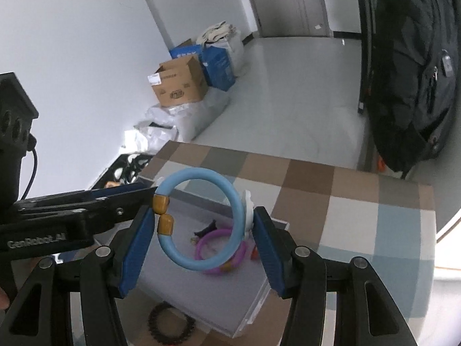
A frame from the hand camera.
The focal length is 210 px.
Let's figure out how wide the box seen at <178, 82> is. Measure in centimeters. Return JSON.
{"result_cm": 29.1}

